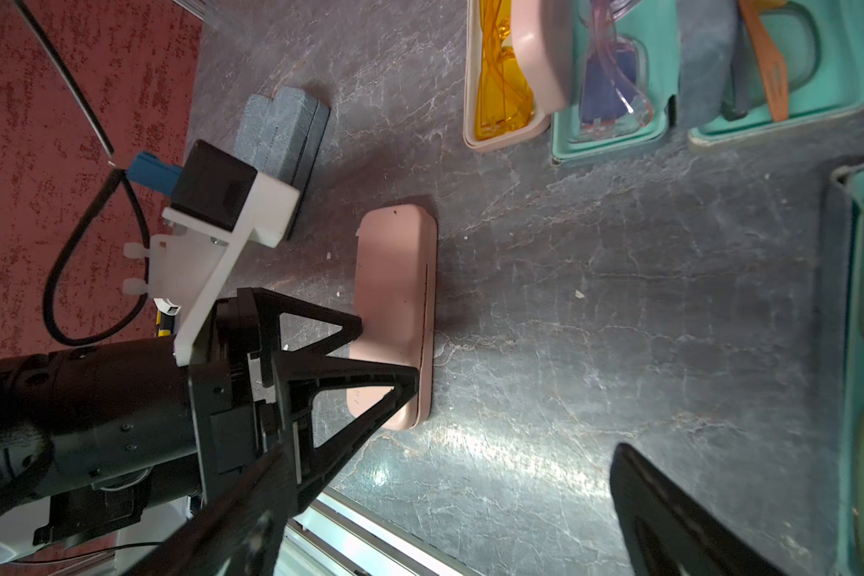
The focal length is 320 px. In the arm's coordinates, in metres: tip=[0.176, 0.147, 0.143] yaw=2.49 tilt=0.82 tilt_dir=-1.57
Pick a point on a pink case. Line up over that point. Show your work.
Pink case: pixel (398, 233)
Going straight down, the gripper lands at: (566, 397)
Offset right in the image ≈ -0.116 m
Offset up in the image ≈ 0.111 m
Image right, in the arm's axes = (cos(yaw), sin(yaw)) = (cos(2.49), sin(2.49)) = (-0.795, 0.606)
Image up, in the arm's axes = (-sin(yaw), cos(yaw)) = (-0.606, -0.795)
Move = offset right × image right + offset up × image up = -0.116 × (-0.795, 0.606) + 0.111 × (-0.606, -0.795) = (0.025, -0.159) m
Goal = tip + move = (0.176, 0.147) + (0.025, -0.159) = (0.201, -0.012) m
Distance to move = √(0.025² + (-0.159)²) = 0.161 m
Lined up to begin with (within 0.02 m)? 0.161 ≥ 0.02, so no
